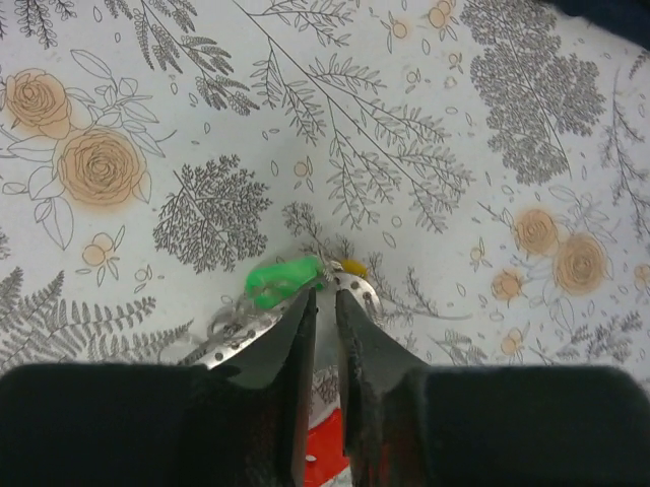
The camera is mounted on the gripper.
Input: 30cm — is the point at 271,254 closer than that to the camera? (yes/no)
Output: yes
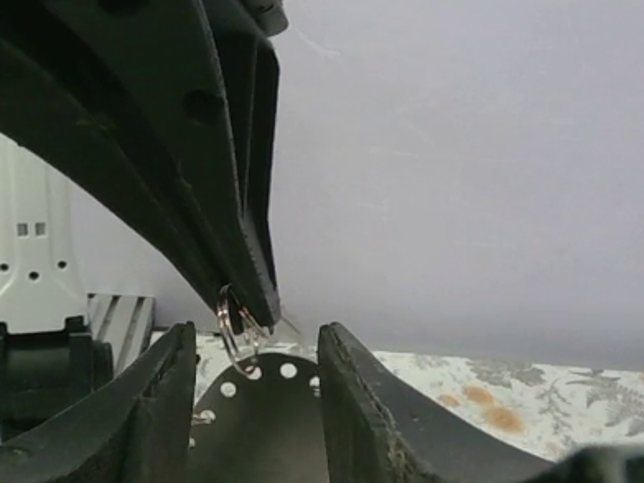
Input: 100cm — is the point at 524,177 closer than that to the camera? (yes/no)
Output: yes
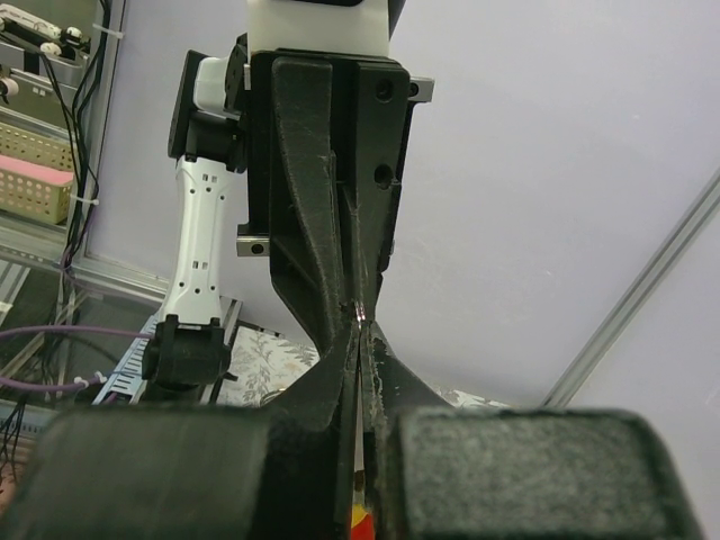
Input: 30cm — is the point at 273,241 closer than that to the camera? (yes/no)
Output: yes
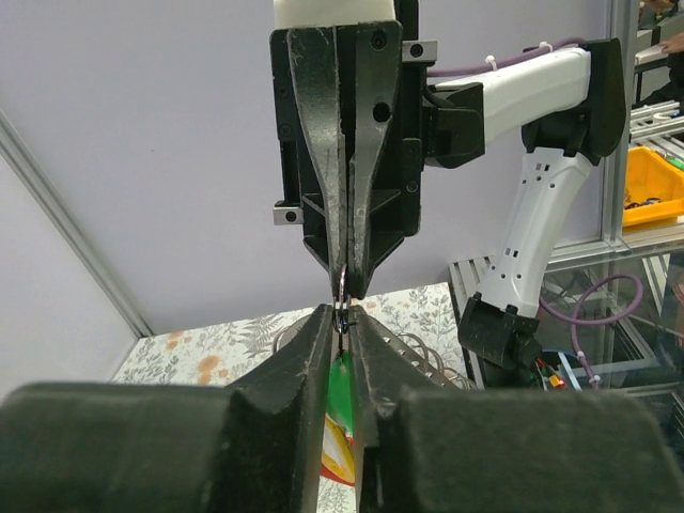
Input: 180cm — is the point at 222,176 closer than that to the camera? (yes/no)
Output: yes
